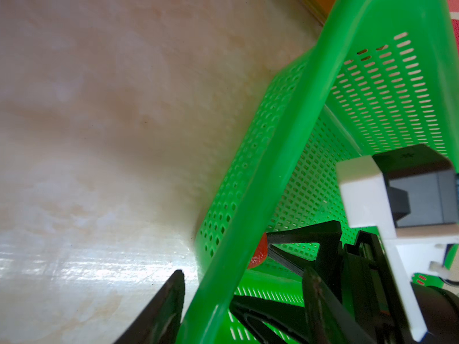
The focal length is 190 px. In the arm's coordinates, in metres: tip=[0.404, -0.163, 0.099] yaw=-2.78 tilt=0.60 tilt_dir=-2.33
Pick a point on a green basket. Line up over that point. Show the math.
Green basket: at (369, 95)
Going straight down, the gripper lands at: (190, 212)
Gap right in the picture ~ 0.161 m
Gap up in the picture ~ 0.094 m
Picture right, in the arm's axes = (cos(yaw), sin(yaw)) = (cos(-2.78), sin(-2.78)) = (-0.935, -0.354)
Picture up, in the arm's axes = (-sin(yaw), cos(yaw)) = (0.354, -0.935)
Move = gap right * picture right + gap up * picture up = 0.161 * (-0.935, -0.354) + 0.094 * (0.354, -0.935) = (-0.117, -0.145) m
New position = tip + move = (0.404, -0.163) + (-0.117, -0.145) = (0.287, -0.308) m
Distance to move = sqrt((-0.117)**2 + (-0.145)**2) = 0.186 m
Already lined up (within 0.02 m)? 0.186 >= 0.02, so no
